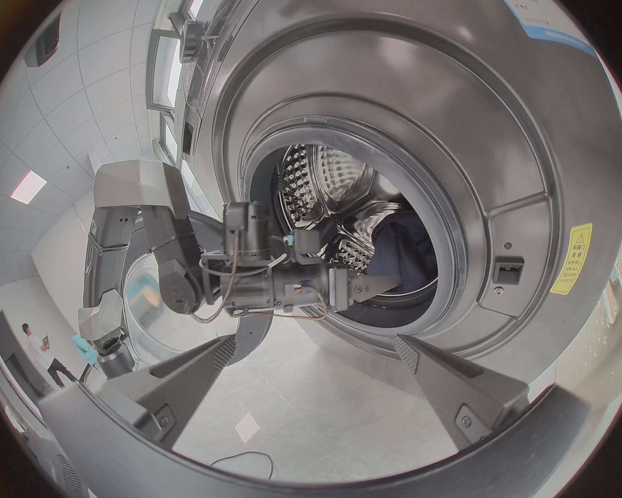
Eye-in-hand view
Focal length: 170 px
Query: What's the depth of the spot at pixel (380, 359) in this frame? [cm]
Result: Around 30.0 centimeters.
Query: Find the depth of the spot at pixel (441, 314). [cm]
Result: Around 14.0 centimeters.
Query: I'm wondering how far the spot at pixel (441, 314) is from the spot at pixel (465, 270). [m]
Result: Around 0.063 meters.
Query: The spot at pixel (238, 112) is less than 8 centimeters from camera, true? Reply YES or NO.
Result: NO.
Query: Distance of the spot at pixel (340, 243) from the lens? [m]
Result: Around 0.565 meters.
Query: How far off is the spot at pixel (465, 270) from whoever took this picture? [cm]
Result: Around 10.3 centimeters.
